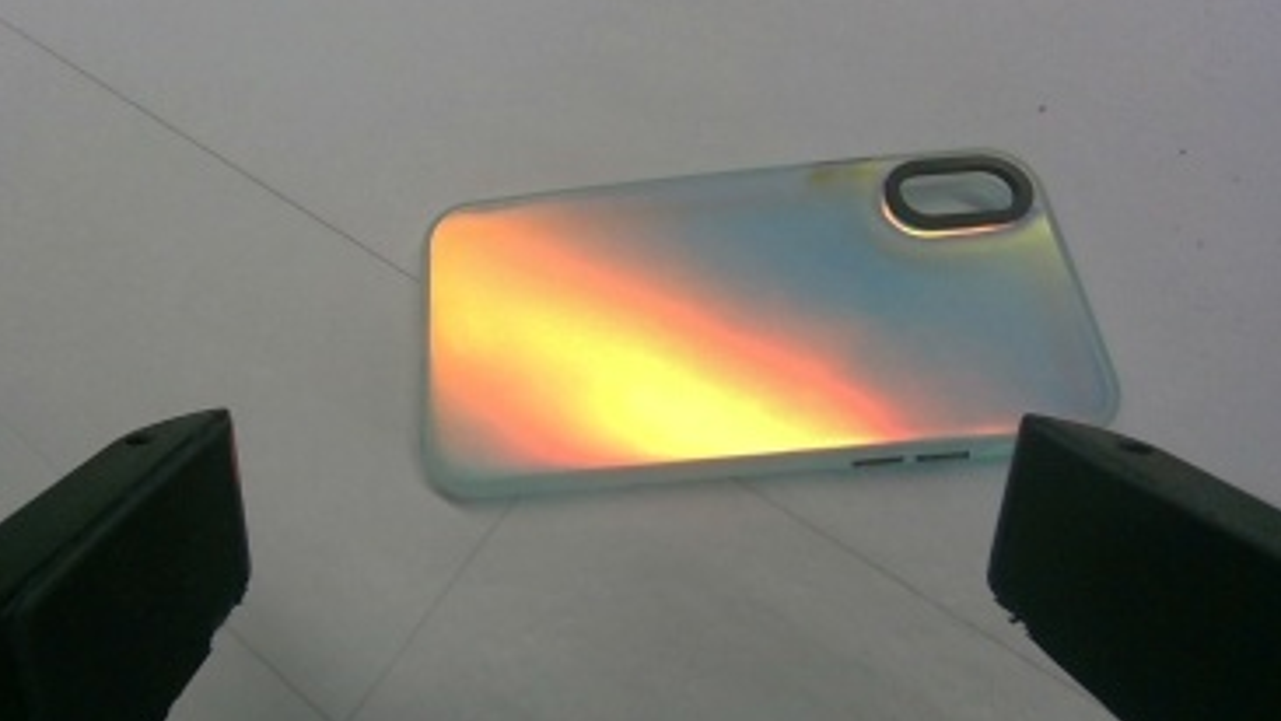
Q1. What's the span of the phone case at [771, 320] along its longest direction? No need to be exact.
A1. 6 in.

